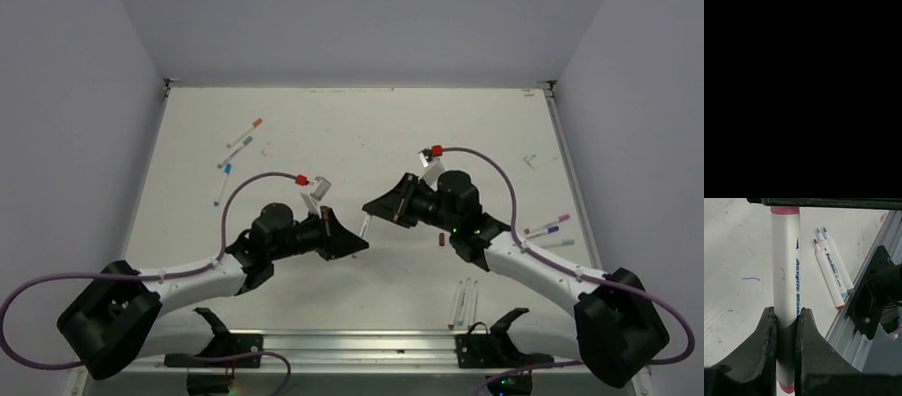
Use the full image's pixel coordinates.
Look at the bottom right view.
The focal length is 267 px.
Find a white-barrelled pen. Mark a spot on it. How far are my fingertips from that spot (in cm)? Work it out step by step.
Where the fingertips would meet: at (795, 311), depth ≈ 14.8 cm
White-barrelled pen: at (786, 266), depth ≈ 11.3 cm
Forward = object depth - fingertip depth = 11.3 - 14.8 = -3.5 cm
Right of the fingertips ≈ -0.2 cm
Down from the fingertips ≈ -2.5 cm
Total distance = √(forward² + right² + down²) = √((-3.5)² + (-0.2)² + (-2.5)²) = 4.3 cm
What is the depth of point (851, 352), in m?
0.401
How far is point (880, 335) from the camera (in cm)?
46.9
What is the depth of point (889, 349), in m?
0.481
